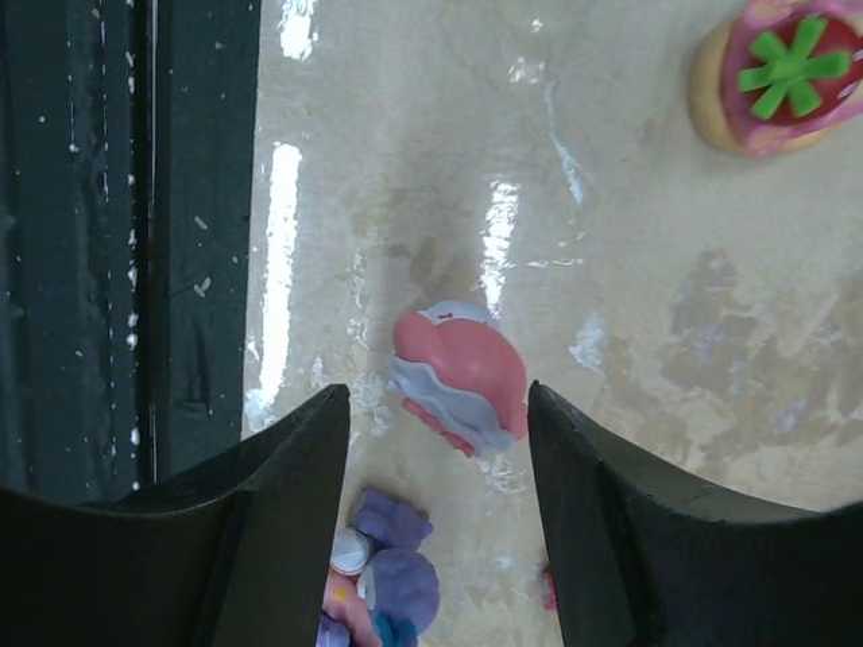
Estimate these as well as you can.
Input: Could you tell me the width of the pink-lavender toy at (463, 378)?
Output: I'd put it at 3.9 cm.
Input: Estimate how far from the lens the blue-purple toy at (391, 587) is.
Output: I'd estimate 19.1 cm.
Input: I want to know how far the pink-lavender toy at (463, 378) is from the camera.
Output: Around 16.0 cm.
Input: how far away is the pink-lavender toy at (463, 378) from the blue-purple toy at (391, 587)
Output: 8.8 cm or so.
